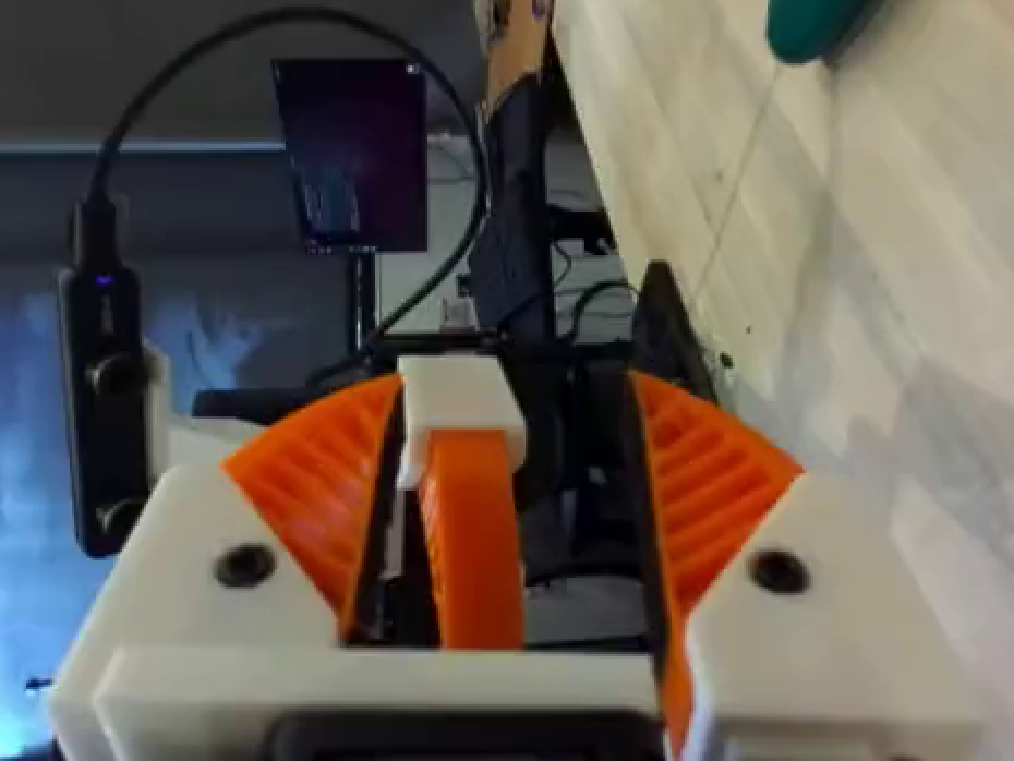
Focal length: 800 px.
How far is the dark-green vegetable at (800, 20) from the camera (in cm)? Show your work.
Actual span ≈ 3.5 cm
Edges: (766, 20), (862, 20)
Span in the image = 862 − 766 = 96 px
Distance = focal length × actual span / span in the image = 800 × 3.5 / 96 = 29.2 cm
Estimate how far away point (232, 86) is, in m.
3.23
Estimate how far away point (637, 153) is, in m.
0.57
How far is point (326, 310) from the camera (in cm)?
299.6
